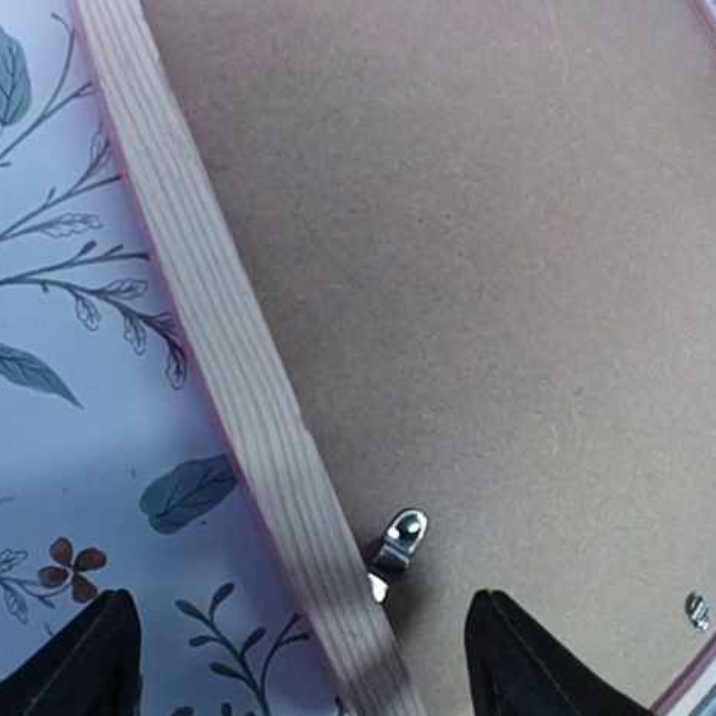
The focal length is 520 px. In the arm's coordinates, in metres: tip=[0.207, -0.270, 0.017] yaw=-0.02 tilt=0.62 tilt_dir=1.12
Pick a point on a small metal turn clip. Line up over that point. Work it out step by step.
Small metal turn clip: pixel (395, 552)
Going straight down, the gripper lands at: (300, 617)
Offset right in the picture ≈ 0.024 m
Offset up in the picture ≈ 0.009 m
Picture right, in the arm's axes = (cos(yaw), sin(yaw)) = (cos(-0.02), sin(-0.02)) = (1.000, -0.020)
Picture up, in the arm's axes = (-sin(yaw), cos(yaw)) = (0.020, 1.000)
Move = offset right · picture right + offset up · picture up = 0.024 · (1.000, -0.020) + 0.009 · (0.020, 1.000) = (0.024, 0.009) m
Goal = tip + move = (0.207, -0.270) + (0.024, 0.009) = (0.231, -0.261) m
Length of the move = √(0.024² + 0.009²) = 0.026 m
Lined up before moving (within 0.02 m)? 0.026 ≥ 0.02, so no
